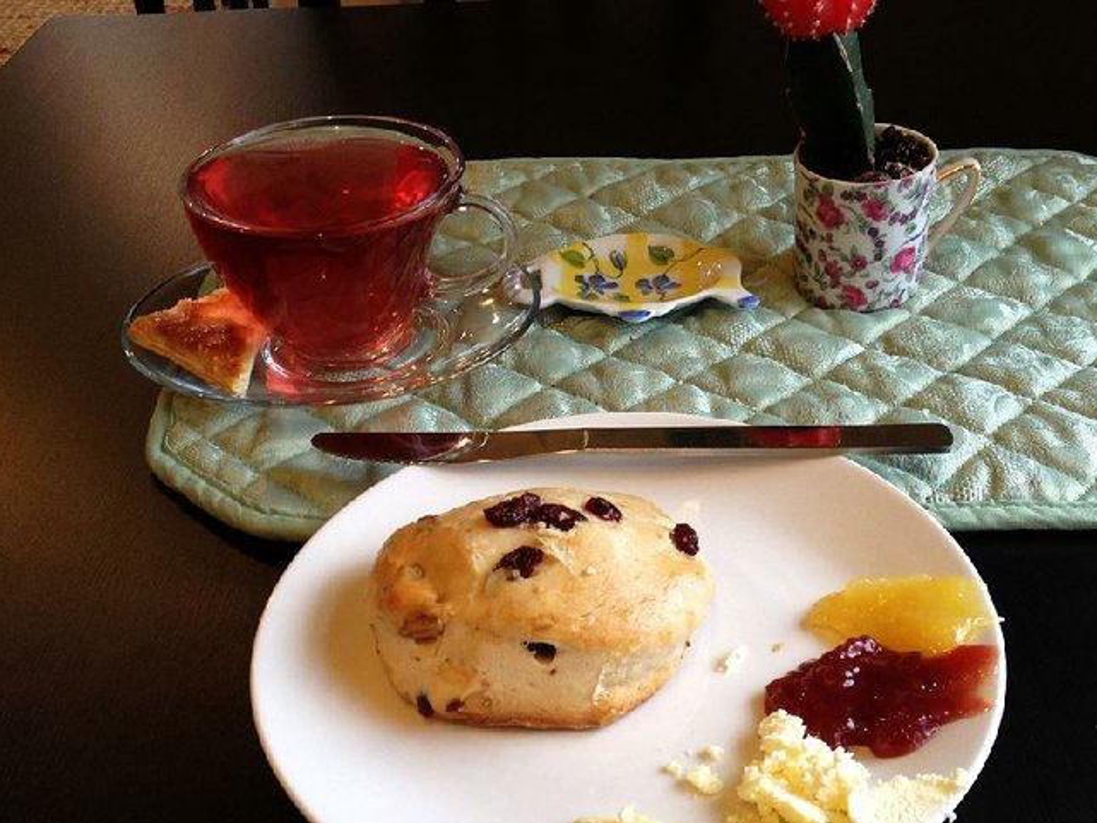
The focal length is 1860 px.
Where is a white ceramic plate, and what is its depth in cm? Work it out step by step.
Position in the image: (539, 779)
Edge pixels: (293, 794), (966, 563)
Apparent span = sqrt((966 - 293)**2 + (794 - 563)**2) = 712 px
True span ~ 18.6 cm
Depth = focal length * true span / apparent span = 1860 * 18.6 / 712 = 48.6 cm
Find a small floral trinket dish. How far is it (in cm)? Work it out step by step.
Position in the image: (640, 274)
Edge pixels: (533, 269), (741, 276)
Apparent span = sqrt((741 - 533)**2 + (276 - 269)**2) = 208 px
True span ~ 7.6 cm
Depth = focal length * true span / apparent span = 1860 * 7.6 / 208 = 68.0 cm
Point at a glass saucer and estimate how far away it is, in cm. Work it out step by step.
Position in the image: (404, 373)
Edge pixels: (130, 363), (531, 322)
Apparent span = sqrt((531 - 130)**2 + (363 - 322)**2) = 403 px
True span ~ 13.9 cm
Depth = focal length * true span / apparent span = 1860 * 13.9 / 403 = 64.2 cm
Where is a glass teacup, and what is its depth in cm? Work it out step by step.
Position in the image: (336, 235)
Edge pixels: (185, 207), (507, 262)
Apparent span = sqrt((507 - 185)**2 + (262 - 207)**2) = 327 px
True span ~ 11.0 cm
Depth = focal length * true span / apparent span = 1860 * 11.0 / 327 = 62.6 cm
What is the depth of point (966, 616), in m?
0.50
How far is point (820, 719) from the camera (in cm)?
48.4
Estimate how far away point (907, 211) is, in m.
0.64
